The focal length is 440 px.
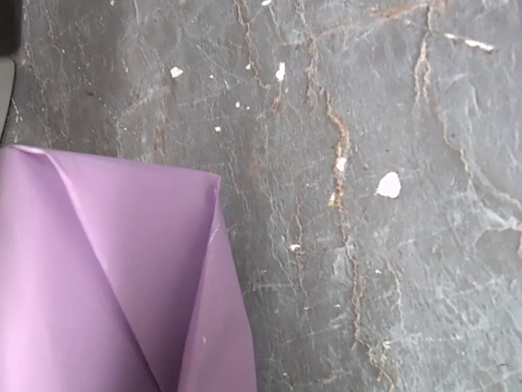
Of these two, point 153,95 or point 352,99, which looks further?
point 153,95

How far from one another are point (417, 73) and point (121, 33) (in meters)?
0.13

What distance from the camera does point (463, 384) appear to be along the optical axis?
143mm

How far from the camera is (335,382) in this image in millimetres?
156

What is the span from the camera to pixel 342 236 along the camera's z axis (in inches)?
6.26

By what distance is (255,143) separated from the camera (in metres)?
0.17

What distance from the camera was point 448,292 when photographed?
14.6 cm

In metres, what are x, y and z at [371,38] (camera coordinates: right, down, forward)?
(0.035, -0.049, 0.160)

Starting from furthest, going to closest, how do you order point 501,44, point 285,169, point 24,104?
point 24,104
point 285,169
point 501,44

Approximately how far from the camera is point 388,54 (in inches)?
6.21

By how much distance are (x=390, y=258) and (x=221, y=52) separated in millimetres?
98

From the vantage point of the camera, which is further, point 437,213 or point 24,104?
point 24,104

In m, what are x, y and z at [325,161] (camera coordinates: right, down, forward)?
(0.021, -0.011, 0.163)

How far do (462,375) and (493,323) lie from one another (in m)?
0.02

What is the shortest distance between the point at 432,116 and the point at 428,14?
0.100ft

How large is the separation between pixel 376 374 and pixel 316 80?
9.7 centimetres

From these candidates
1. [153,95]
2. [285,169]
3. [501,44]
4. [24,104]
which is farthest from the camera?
[24,104]

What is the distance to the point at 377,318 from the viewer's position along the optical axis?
15.3 centimetres

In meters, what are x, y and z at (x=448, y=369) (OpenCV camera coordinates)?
(0.056, 0.050, 0.145)

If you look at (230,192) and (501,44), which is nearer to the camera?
(501,44)

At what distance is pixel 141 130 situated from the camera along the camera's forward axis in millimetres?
194

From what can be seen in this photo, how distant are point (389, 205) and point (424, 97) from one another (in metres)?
0.03

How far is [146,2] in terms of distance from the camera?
0.647 feet
